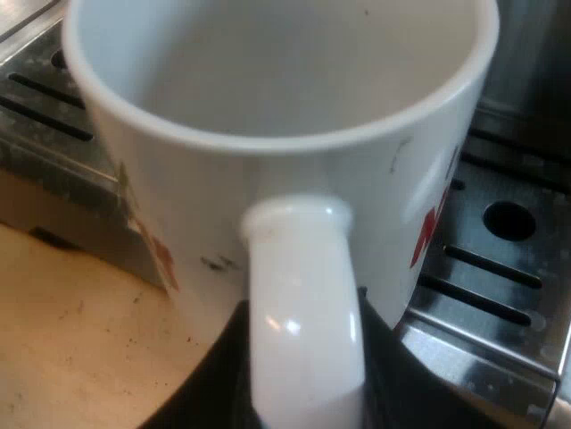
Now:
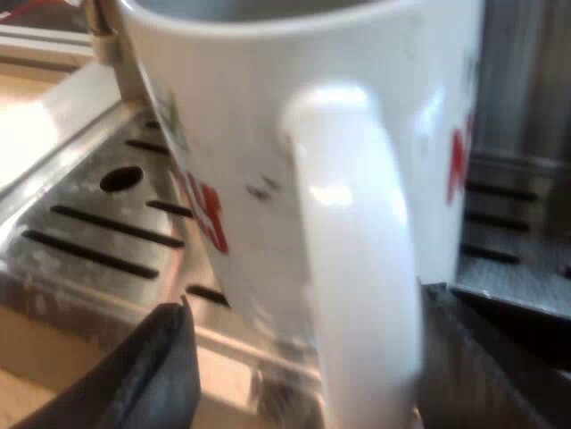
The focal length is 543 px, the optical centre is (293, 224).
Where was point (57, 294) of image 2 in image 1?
[12, 145]
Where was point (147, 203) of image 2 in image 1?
hidden
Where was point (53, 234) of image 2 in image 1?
[11, 100]
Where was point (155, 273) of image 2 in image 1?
[91, 138]
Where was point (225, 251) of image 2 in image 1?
moved
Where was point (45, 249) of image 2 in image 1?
[4, 112]
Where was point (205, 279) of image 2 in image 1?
hidden
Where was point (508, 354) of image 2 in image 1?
on the gripper
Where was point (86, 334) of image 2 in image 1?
[34, 178]
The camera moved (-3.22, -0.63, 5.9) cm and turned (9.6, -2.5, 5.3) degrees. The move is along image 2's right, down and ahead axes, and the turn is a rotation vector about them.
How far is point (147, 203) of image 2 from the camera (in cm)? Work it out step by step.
In image 1: hidden, so can't triangulate
Estimated depth ≈ 22.5 cm
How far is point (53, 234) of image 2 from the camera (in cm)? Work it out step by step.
In image 1: (11, 100)
Lens distortion: small
Corrected for the turn = (11, 100) rotated by (-9.6, 2.5, -5.3) degrees = (40, 219)
Shift in y = 219 − 234 = -15 px
Pixels from centre = 219 − 224 = -5 px
Depth = (focal length × move down − pixels from centre × move ahead) ÷ shift = (543 × (-0.63) − (-5) × 5.9) ÷ (-15) = (-342.09 − (-29.5)) ÷ (-15) = -312.59 ÷ (-15) = 20.8 cm
